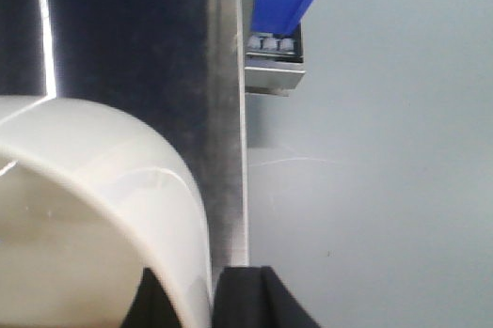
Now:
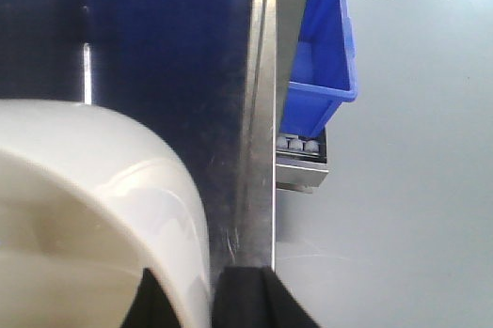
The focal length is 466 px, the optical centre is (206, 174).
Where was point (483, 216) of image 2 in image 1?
[460, 106]
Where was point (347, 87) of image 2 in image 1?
out of view
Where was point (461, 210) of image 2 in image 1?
[439, 101]
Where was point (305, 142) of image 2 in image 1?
[279, 40]
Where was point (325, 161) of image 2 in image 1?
[301, 60]
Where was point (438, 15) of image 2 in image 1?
out of view
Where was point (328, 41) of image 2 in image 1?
out of view
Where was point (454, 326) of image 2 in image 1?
[428, 217]
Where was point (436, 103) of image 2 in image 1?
out of view
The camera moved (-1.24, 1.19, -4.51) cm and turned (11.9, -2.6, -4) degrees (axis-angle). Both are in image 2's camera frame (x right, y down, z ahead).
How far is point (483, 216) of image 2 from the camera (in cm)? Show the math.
Same point in image 1: (460, 106)
Lens distortion: small
Corrected for the turn = (460, 106) rotated by (-11.9, 2.6, 4) degrees = (488, 222)
Parallax in y = 222 - 216 = 6 px, too small to triangulate
Depth ≈ 125.2 cm
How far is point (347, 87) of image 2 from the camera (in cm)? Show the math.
Same point in image 1: out of view, so can't triangulate
Depth ≈ 99.2 cm
